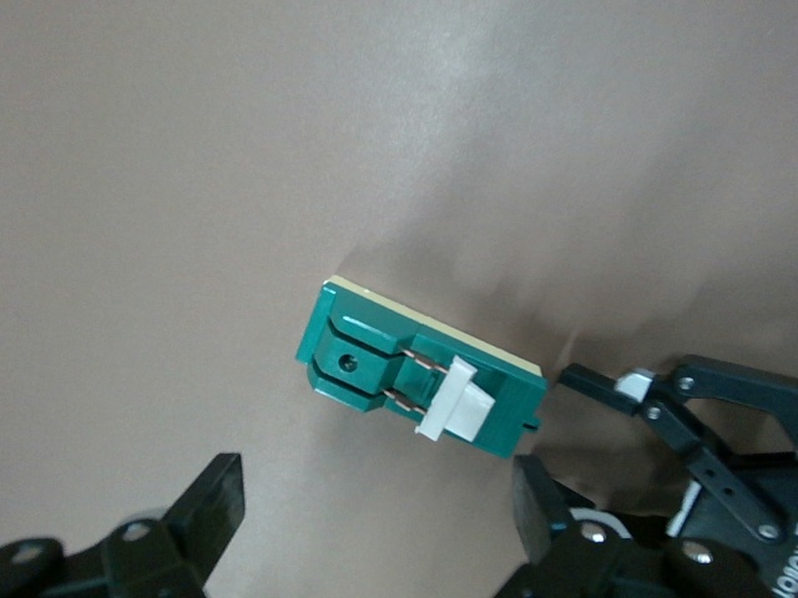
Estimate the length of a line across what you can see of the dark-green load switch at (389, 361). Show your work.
Physical size ≈ 12.1 cm
Edge pixels: (308, 325), (536, 427)
Apparent size = √((536 − 308)² + (427 − 325)²) = 250 px
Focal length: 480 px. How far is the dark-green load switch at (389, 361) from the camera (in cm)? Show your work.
Depth = focal length × physical size ÷ apparent size = 480 × 12.1 ÷ 250 = 23.2 cm
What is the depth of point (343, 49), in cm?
23.1
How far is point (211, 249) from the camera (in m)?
0.262
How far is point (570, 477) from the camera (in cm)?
26.2
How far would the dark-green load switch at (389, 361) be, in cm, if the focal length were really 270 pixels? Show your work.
Depth = focal length × physical size ÷ apparent size = 270 × 12.1 ÷ 250 = 13.1 cm
